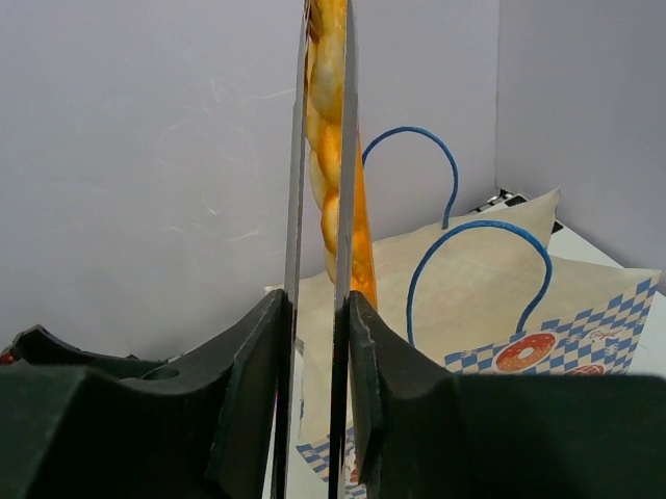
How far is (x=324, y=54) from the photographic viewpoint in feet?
0.492

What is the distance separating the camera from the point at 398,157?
2.174 feet

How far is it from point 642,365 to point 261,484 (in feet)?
1.858

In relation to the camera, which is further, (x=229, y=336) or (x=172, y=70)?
(x=172, y=70)

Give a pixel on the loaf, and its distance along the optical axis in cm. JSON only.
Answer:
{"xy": [331, 157], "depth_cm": 16.0}

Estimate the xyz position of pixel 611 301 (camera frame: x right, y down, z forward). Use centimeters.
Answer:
(19.2, 3.2, 27.8)

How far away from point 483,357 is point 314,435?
0.124m

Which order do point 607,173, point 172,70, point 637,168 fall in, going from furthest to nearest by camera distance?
point 607,173, point 637,168, point 172,70

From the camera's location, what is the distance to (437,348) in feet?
1.564

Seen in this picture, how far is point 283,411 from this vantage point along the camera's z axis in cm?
11.7

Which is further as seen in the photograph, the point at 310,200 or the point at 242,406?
the point at 310,200

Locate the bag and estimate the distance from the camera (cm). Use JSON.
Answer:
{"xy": [468, 301], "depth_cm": 44.5}

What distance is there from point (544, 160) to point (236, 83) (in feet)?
1.596

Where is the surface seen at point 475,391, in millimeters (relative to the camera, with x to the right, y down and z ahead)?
(12, 11, 33)

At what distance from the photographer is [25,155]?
46.3cm

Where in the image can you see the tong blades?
(295, 207)

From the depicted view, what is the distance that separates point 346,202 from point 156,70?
0.430 m

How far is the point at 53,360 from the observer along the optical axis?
336mm

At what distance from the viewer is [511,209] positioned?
37.0 centimetres

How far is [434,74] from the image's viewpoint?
1.966 ft
